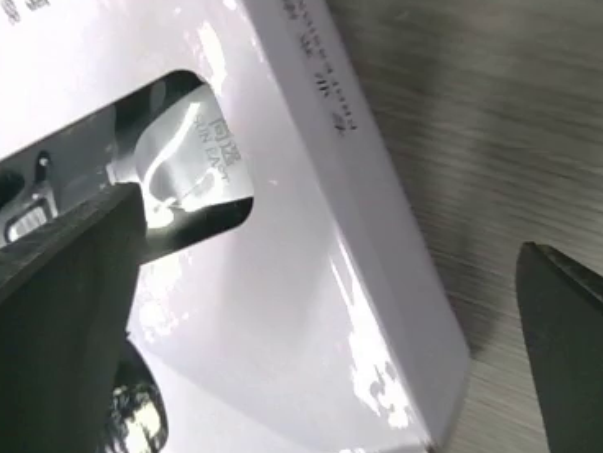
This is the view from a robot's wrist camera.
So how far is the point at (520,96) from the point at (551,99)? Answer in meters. 0.009
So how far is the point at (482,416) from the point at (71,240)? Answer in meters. 0.166
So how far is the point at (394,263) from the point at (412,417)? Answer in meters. 0.041
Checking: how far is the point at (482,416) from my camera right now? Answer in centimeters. 24.0
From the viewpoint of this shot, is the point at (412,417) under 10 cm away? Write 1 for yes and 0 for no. 0
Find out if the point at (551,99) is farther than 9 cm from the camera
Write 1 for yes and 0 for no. 1
